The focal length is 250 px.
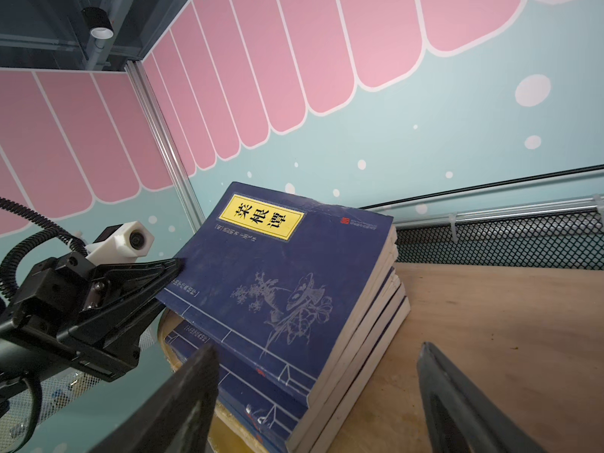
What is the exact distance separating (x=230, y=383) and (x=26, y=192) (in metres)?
0.695

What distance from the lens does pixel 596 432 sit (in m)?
0.099

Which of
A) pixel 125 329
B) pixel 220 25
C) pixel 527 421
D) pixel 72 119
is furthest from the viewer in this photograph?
pixel 72 119

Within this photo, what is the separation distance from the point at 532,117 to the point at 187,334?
16.81 inches

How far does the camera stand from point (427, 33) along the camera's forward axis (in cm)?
30.9

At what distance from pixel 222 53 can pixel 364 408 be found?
62.5cm

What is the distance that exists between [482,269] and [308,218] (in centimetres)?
15.9

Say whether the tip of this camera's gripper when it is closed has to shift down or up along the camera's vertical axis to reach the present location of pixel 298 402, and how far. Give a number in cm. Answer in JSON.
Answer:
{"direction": "down", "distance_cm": 3.8}

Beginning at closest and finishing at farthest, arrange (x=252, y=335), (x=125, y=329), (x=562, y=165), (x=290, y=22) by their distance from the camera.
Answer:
(x=252, y=335)
(x=125, y=329)
(x=562, y=165)
(x=290, y=22)

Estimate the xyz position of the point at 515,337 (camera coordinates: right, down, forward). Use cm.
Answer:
(13.1, 6.3, 14.8)

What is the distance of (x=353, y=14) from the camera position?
35.7 cm

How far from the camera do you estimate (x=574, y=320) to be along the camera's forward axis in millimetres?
143

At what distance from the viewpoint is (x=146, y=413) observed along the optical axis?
0.067 m

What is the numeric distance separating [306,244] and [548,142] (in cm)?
30.9

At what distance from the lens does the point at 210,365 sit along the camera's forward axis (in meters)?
0.093

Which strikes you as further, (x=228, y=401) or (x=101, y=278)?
(x=101, y=278)

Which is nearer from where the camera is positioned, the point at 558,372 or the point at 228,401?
the point at 558,372

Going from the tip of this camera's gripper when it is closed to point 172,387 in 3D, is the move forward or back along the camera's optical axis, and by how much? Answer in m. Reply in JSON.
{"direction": "back", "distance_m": 0.020}

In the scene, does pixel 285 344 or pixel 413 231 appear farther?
pixel 413 231

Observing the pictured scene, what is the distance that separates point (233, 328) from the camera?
0.583 ft

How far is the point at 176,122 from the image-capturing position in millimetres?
720

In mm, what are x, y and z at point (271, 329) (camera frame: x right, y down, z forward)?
(-19, 62, 166)

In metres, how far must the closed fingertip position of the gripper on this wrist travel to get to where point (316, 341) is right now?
0.055

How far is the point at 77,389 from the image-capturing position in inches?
19.70

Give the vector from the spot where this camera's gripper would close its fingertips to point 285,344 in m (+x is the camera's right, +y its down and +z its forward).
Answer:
(-0.014, 0.019, 0.059)

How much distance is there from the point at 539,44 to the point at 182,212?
835 millimetres

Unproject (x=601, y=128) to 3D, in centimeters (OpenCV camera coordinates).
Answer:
(31.5, -9.6, 24.2)
